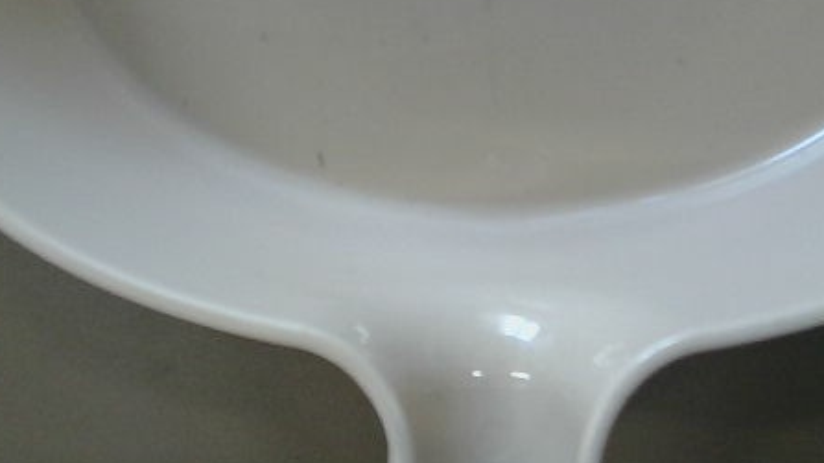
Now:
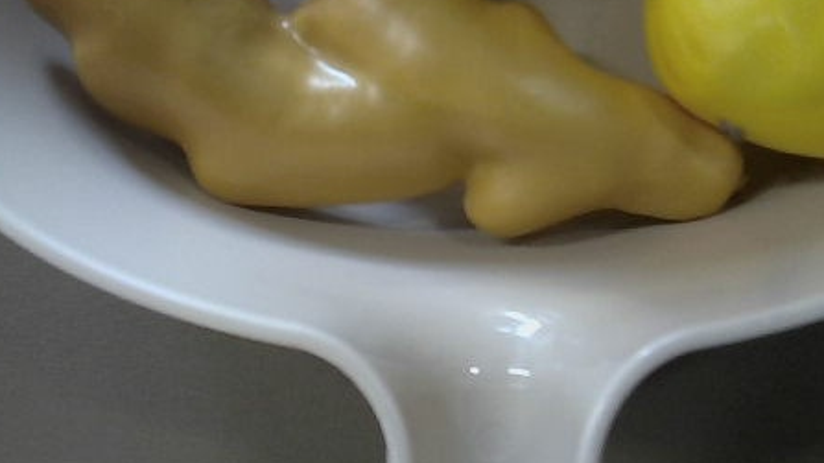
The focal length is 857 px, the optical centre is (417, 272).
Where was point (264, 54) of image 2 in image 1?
out of view
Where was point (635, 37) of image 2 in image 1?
out of view
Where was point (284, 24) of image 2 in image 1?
out of view
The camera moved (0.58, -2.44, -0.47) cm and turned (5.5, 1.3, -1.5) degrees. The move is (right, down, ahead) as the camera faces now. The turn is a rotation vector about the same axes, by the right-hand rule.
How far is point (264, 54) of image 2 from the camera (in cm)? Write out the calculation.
In image 1: out of view, so can't triangulate
Estimated depth ≈ 14.4 cm
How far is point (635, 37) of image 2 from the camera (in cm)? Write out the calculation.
In image 1: out of view, so can't triangulate
Estimated depth ≈ 17.1 cm
